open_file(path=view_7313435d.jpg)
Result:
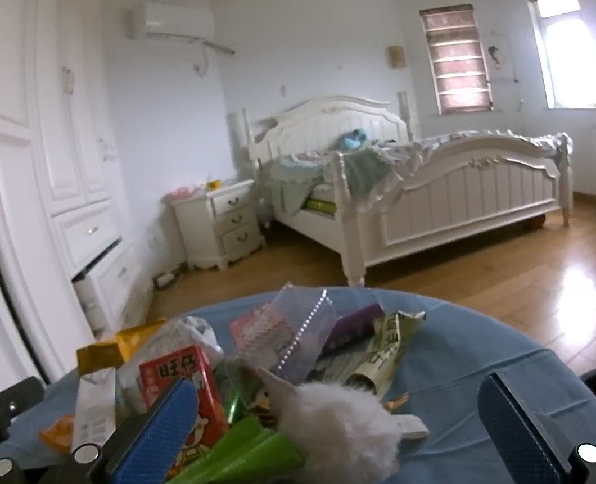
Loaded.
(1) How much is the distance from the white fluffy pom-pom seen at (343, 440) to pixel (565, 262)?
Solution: 202.3 centimeters
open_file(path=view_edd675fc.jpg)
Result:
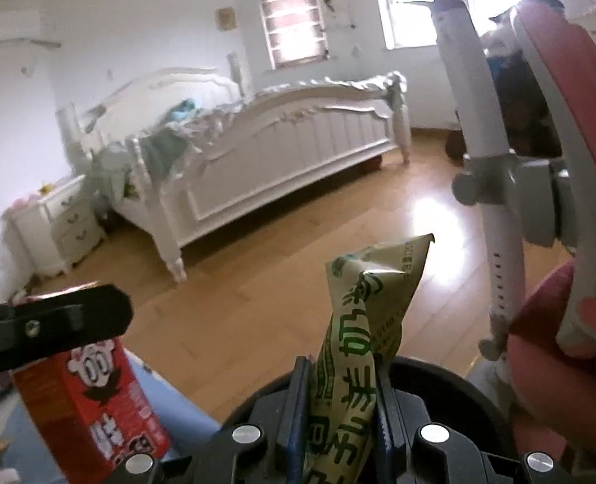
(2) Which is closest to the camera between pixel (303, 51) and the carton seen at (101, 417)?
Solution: the carton seen at (101, 417)
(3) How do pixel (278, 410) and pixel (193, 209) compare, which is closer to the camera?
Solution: pixel (278, 410)
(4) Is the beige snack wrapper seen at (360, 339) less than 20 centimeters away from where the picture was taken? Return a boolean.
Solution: true
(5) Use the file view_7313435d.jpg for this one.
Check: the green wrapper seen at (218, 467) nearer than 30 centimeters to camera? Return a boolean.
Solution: true
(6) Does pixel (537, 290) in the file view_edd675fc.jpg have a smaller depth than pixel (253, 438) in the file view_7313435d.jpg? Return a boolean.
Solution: false
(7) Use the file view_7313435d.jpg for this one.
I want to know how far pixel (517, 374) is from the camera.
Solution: 20.2 centimeters
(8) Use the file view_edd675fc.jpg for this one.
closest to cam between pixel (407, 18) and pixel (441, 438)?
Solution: pixel (441, 438)
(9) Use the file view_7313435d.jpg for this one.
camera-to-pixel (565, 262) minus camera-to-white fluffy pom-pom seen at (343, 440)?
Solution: 138.3 centimeters
